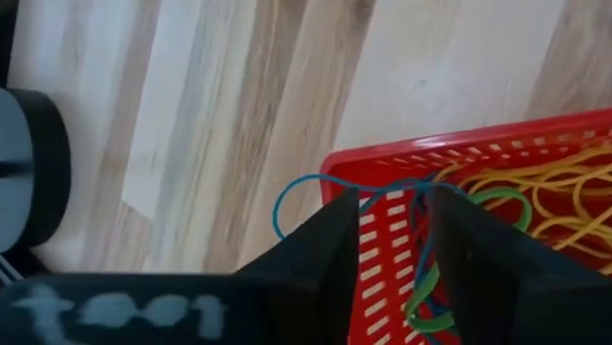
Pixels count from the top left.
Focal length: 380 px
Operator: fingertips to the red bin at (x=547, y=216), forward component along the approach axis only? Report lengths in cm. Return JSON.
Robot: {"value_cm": 3.1}
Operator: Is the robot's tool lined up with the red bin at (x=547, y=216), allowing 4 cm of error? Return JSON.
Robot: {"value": false}
